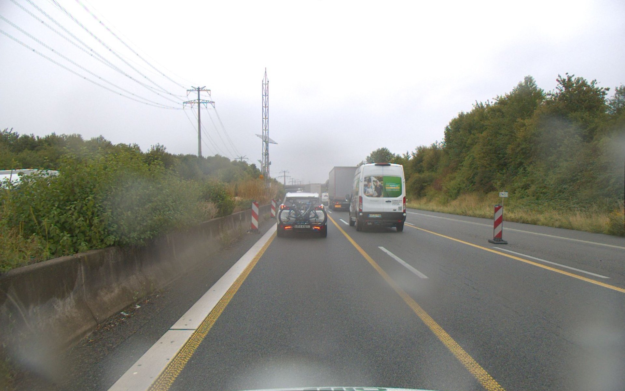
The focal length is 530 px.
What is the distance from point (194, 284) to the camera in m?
8.94

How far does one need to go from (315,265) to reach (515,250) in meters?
6.55

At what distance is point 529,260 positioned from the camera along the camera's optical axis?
12.6m

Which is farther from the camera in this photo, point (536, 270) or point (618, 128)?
point (618, 128)

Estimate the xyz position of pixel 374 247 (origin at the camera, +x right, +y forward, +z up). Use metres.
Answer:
(1.68, 15.64, -1.55)

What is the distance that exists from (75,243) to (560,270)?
30.1ft

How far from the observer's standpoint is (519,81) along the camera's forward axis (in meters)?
51.3

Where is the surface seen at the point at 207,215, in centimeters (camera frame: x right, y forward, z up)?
(-275, 1317, -55)

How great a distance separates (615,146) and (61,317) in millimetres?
32108

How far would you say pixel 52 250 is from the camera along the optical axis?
251 inches

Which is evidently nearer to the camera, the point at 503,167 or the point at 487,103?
the point at 503,167

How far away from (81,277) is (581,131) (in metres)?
38.7

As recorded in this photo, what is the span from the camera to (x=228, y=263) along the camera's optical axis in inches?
456

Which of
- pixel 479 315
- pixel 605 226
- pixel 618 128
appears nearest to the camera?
pixel 479 315

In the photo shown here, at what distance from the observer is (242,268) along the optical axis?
36.0 feet

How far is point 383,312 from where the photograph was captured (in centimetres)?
692

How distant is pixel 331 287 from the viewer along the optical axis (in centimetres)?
868

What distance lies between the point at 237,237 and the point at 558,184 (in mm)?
25567

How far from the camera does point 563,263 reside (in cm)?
1204

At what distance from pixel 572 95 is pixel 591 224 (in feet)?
65.7

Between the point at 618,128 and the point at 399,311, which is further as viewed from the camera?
the point at 618,128

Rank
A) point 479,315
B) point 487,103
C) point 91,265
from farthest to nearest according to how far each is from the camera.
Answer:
point 487,103 → point 479,315 → point 91,265

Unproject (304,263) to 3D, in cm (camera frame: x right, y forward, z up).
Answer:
(-29, 1183, -152)
